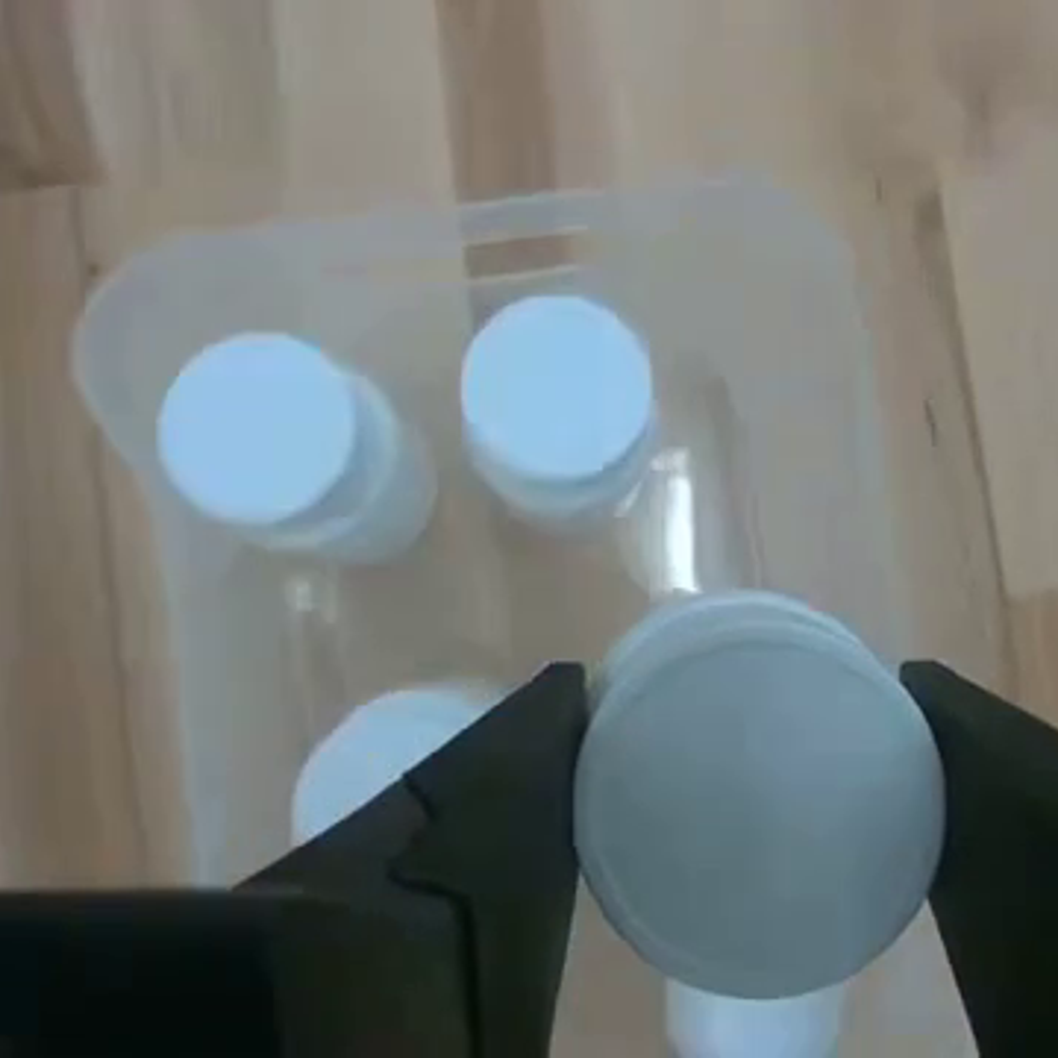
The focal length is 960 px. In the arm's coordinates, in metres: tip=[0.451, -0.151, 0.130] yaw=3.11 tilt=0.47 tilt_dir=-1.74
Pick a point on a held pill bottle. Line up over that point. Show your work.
Held pill bottle: at (759, 792)
Going straight down, the gripper lands at: (745, 698)
Error right in the picture: about -0.002 m
Error up in the picture: about -0.007 m
Picture right, in the arm's axes = (cos(yaw), sin(yaw)) = (cos(3.11), sin(3.11)) = (-1.000, 0.032)
Picture up, in the arm's axes = (-sin(yaw), cos(yaw)) = (-0.032, -1.000)
Move = error right * picture right + error up * picture up = -0.002 * (-1.000, 0.032) + (-0.007) * (-0.032, -1.000) = (0.002, 0.007) m
Target = tip + move = (0.451, -0.151) + (0.002, 0.007) = (0.453, -0.144) m
Distance to move = sqrt(0.002^2 + 0.007^2) = 0.007 m
Lined up to begin with (within 0.02 m)? 0.007 < 0.02, so yes
